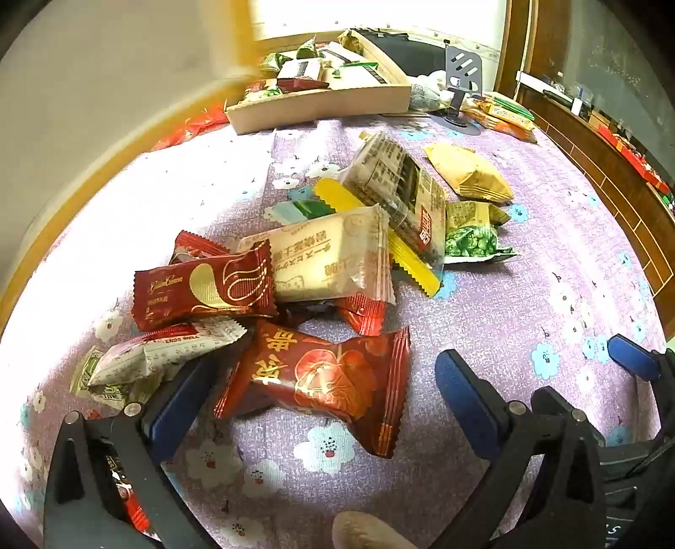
distance from camera to the dark red gold-printed packet near (206,287)?
Close to 10.7cm.
Distance between the white packet near (165,350) and the green pea bag near (472,237) please
Close to 16.7cm.
Give me the depth of the red foil packet near (325,375).
The depth is 7.9cm.
